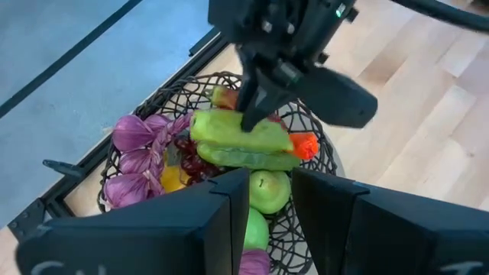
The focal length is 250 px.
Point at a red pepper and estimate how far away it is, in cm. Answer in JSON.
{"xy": [303, 143], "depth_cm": 31.2}
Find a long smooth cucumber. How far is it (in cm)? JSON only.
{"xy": [252, 160], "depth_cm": 31.4}
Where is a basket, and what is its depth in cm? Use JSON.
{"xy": [165, 96], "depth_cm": 37.4}
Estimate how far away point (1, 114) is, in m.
1.37
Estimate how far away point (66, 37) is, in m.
1.50
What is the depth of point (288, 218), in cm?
38.1
